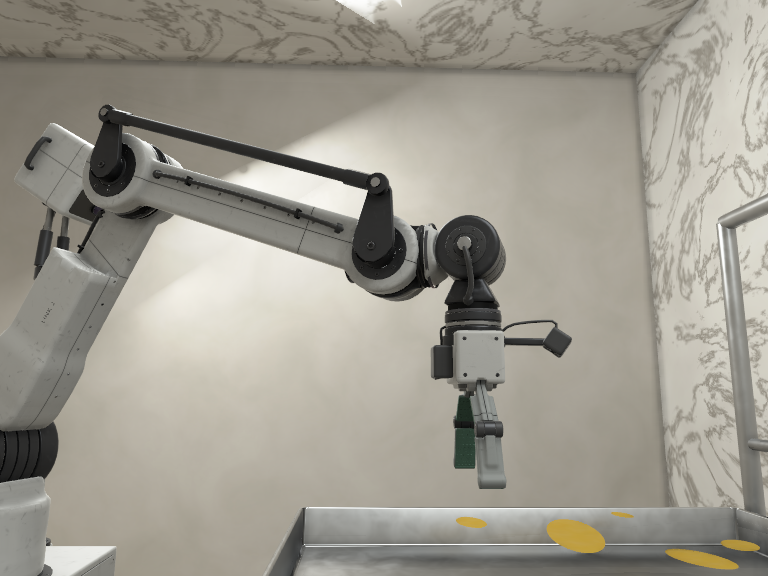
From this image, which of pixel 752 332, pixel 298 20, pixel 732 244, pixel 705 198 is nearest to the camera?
pixel 732 244

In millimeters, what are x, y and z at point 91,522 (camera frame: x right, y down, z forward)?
(-1141, 915, 2210)

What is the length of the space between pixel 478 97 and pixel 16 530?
236.7 cm

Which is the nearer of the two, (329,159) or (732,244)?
(732,244)

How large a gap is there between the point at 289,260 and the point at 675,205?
5.249ft

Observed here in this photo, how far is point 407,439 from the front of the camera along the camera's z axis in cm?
230.8

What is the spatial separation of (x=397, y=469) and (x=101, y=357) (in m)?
1.293

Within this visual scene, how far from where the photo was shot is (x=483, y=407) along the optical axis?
57.0 cm

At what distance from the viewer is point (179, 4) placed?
86.14 inches

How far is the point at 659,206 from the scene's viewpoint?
7.902ft

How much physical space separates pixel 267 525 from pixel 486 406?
1.933 meters

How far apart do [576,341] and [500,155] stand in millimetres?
883

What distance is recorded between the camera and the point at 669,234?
2.326m

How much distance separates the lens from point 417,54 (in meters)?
2.503

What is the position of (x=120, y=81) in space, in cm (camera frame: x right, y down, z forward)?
(-118.1, -92.5, 253.9)

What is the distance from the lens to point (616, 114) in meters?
2.596

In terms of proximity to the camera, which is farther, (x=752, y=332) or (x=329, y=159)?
(x=329, y=159)

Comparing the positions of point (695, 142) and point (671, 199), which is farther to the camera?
point (671, 199)

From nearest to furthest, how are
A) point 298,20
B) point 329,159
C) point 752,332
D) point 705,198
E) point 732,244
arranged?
point 732,244, point 752,332, point 705,198, point 298,20, point 329,159

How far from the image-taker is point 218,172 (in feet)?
8.136

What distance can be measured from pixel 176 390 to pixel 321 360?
600 millimetres

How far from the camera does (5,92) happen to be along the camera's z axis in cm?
251.0

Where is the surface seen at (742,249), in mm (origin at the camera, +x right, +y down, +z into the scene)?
(1186, -127, 1875)
